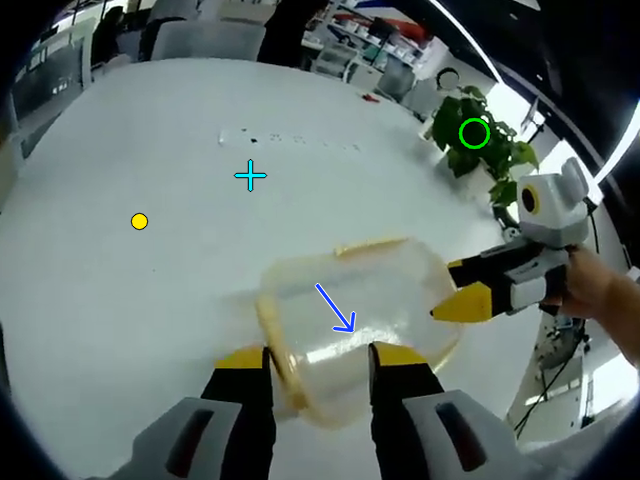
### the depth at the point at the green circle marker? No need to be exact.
414mm

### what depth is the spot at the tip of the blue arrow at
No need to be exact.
203mm

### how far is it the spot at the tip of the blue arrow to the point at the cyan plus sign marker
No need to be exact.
218mm

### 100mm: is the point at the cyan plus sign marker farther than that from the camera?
yes

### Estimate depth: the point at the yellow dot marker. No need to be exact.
175mm

